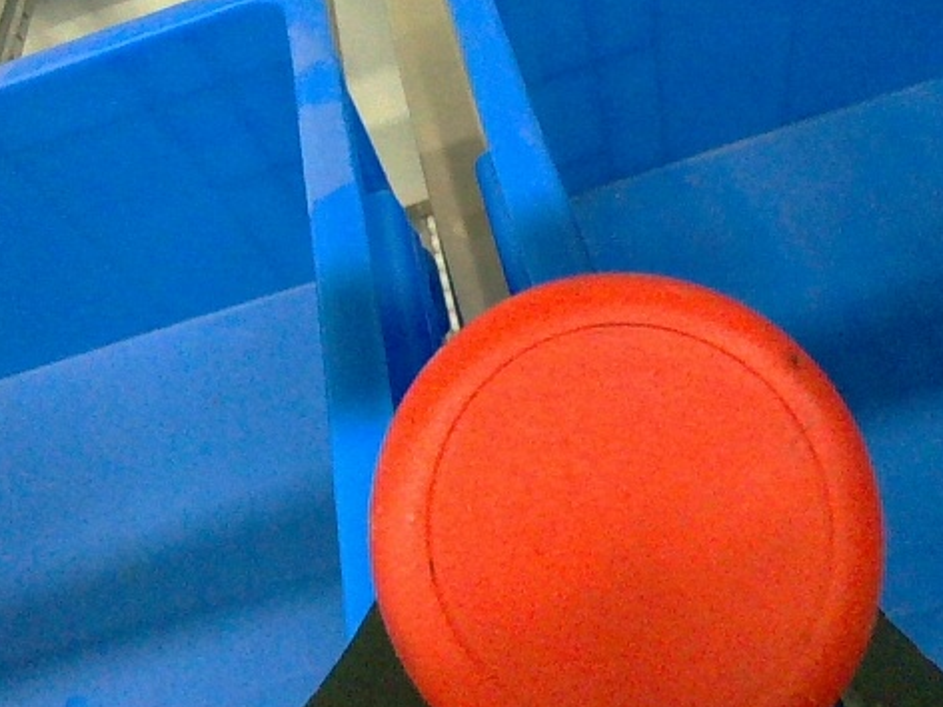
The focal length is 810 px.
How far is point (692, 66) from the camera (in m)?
0.36
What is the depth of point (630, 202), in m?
0.40
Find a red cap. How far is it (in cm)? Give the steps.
Pixel: (628, 528)
Edge pixels: (372, 519), (880, 519)
Apparent span = 880 - 372 = 508 px
Physical span ≈ 3.8 cm
Depth = focal length * physical span / apparent span = 810 * 3.8 / 508 = 6.1 cm
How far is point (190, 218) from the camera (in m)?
0.36
